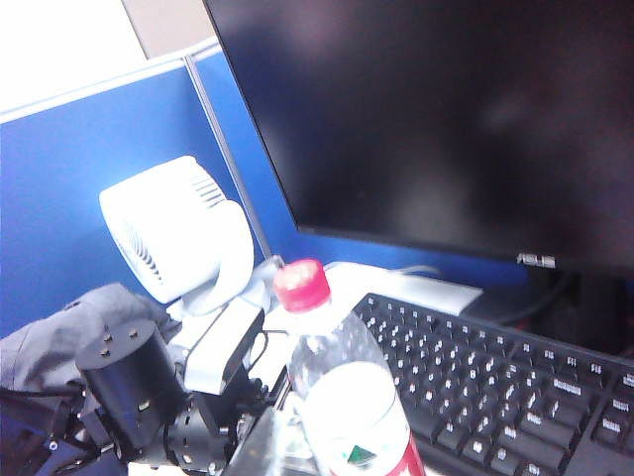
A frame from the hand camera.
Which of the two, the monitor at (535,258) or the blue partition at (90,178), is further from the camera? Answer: The blue partition
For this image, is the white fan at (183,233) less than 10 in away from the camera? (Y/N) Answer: N
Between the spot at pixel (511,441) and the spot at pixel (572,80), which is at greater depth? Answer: The spot at pixel (511,441)
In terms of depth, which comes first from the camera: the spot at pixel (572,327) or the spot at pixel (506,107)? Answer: The spot at pixel (506,107)
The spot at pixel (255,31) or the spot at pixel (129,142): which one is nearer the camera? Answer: The spot at pixel (255,31)
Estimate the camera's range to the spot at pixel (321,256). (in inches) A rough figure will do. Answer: 33 in
